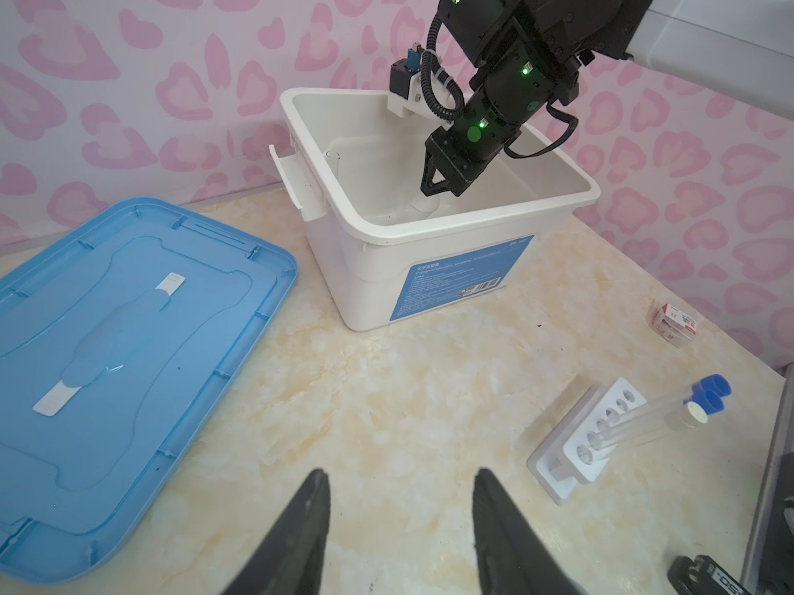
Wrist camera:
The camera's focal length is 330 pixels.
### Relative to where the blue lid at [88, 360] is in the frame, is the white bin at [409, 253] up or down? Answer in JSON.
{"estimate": "up"}

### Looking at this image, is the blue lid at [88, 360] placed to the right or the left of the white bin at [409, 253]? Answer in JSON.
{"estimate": "left"}

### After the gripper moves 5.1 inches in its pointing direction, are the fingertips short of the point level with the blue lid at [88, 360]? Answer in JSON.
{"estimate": true}

